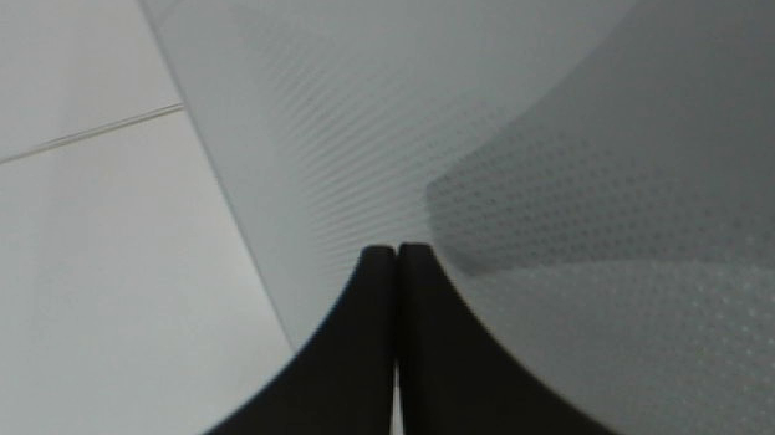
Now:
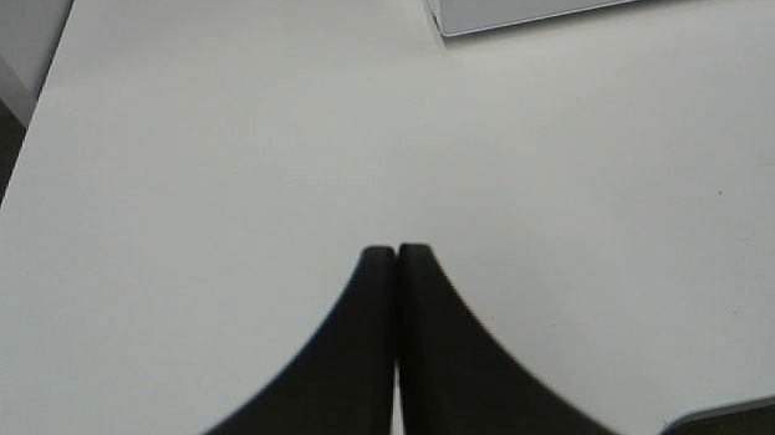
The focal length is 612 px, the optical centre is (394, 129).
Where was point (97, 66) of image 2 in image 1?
out of view
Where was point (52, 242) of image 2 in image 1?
out of view
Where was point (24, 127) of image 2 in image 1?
out of view
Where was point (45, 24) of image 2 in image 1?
out of view
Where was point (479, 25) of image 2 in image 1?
hidden
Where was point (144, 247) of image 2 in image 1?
out of view
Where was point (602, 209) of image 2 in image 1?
out of view
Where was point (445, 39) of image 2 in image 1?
hidden
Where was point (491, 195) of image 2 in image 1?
out of view
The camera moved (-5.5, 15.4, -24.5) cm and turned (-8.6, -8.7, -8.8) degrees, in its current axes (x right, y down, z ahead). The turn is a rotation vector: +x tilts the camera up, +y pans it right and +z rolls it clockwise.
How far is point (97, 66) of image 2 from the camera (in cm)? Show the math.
Match in image 1: out of view, so can't triangulate
Estimated depth ≈ 59.8 cm
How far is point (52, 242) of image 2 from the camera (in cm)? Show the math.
Match in image 1: out of view, so can't triangulate
Estimated depth ≈ 46.5 cm
